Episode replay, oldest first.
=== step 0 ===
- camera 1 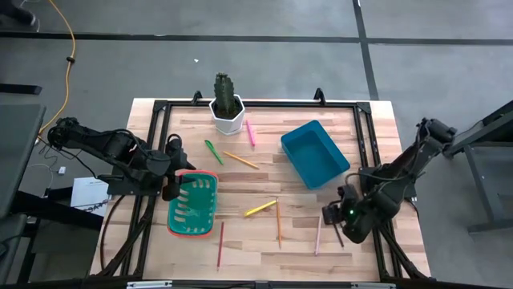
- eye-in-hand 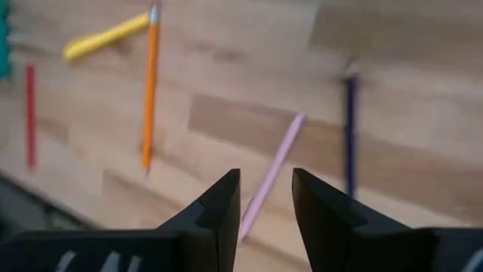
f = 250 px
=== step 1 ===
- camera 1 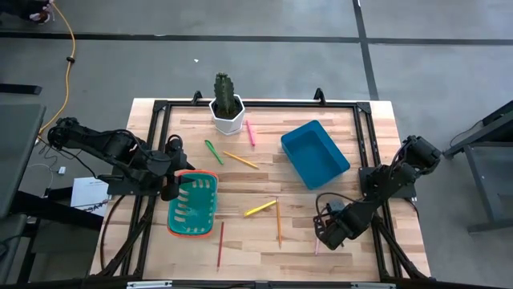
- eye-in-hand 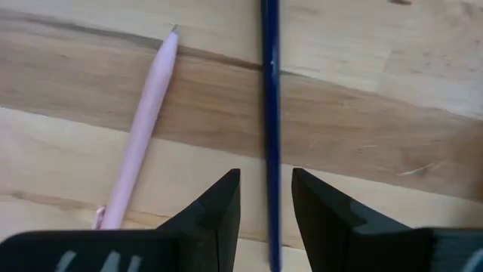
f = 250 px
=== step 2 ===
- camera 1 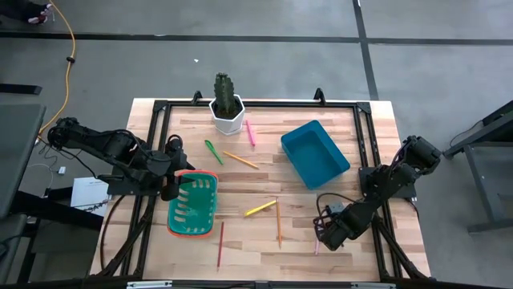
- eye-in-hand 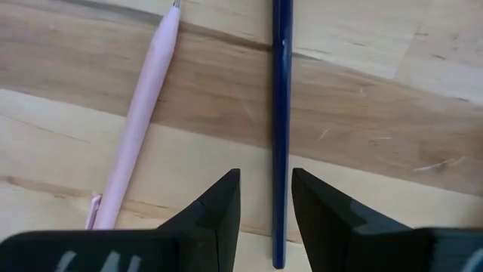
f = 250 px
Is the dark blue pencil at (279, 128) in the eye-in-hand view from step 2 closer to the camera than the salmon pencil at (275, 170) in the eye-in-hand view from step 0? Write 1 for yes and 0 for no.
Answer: 1
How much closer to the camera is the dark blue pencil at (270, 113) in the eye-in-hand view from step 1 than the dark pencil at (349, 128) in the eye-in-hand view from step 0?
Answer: 0.085m
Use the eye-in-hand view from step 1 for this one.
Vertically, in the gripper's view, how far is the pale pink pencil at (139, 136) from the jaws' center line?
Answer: up by 0.015m
